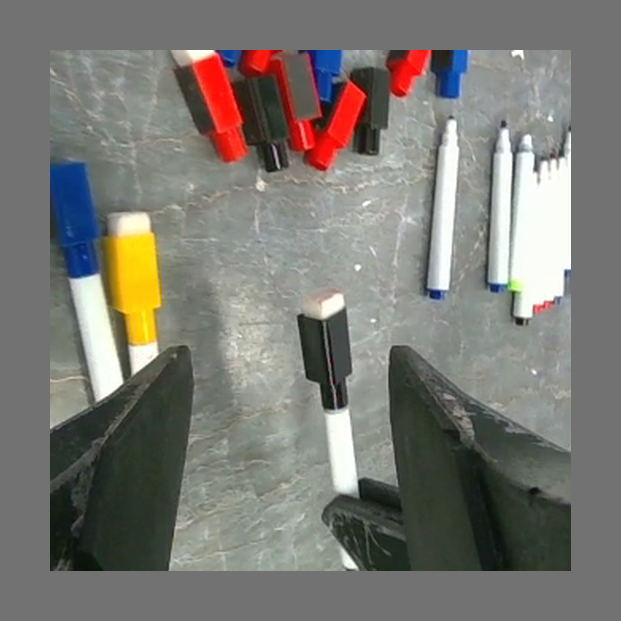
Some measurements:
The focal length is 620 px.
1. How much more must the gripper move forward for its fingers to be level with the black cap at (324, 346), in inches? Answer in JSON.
{"answer_in": 1.1}
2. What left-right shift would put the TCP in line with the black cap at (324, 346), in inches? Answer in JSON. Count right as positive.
{"right_in": 0.4}
